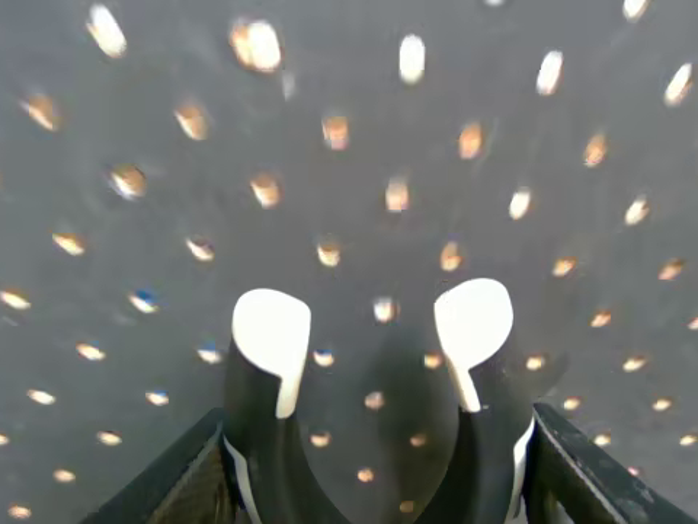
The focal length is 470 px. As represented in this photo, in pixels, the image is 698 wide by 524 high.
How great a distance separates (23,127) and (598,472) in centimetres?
11.2

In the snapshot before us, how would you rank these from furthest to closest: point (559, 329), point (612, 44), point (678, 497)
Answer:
point (678, 497), point (559, 329), point (612, 44)

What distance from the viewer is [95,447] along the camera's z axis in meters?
0.109

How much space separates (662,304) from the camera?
0.102 meters

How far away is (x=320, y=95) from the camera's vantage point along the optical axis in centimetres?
8.4

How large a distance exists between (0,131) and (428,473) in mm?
122

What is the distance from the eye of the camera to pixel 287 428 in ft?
0.259

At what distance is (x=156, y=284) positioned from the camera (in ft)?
0.303

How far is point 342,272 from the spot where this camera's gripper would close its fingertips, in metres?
0.034

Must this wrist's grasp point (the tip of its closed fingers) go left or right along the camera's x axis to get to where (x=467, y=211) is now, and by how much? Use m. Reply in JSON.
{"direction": "right", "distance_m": 0.020}

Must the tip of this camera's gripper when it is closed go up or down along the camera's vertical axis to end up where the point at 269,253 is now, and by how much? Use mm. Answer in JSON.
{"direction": "up", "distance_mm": 38}

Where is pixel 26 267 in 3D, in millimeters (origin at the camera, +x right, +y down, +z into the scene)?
(-61, 1, 92)

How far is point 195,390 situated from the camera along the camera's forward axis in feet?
0.337

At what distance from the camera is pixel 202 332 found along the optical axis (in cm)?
9.7

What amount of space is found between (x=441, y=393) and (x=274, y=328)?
0.051 metres

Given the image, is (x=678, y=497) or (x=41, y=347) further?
(x=678, y=497)

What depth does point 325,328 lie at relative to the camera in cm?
10.0

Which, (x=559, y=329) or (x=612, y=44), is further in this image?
(x=559, y=329)

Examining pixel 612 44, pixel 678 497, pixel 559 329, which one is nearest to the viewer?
pixel 612 44

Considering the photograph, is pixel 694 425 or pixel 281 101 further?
pixel 694 425

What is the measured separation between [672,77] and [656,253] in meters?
0.035

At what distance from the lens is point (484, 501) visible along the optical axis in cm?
8.0

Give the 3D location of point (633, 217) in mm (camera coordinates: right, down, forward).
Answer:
(60, -9, 97)

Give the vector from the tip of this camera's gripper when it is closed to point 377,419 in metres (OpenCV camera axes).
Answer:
(0.003, 0.002, 0.017)

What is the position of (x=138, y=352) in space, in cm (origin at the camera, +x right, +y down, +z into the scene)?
(-4.3, 1.8, 9.7)

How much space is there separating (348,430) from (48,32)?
0.327 feet
